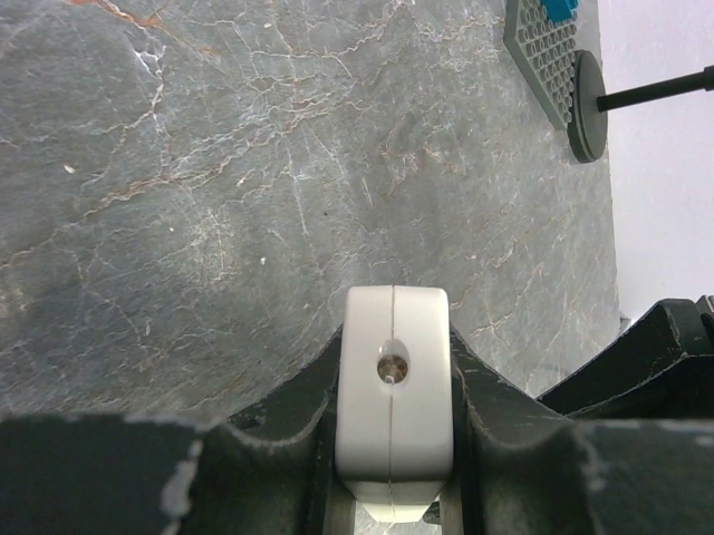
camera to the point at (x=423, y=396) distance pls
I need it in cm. 8.1cm
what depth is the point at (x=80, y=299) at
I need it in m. 0.126m
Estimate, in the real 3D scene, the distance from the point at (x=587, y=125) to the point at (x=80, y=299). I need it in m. 0.467m
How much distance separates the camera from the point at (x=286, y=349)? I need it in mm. 176mm
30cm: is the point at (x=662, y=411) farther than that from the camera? nope
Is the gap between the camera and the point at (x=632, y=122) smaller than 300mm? nope
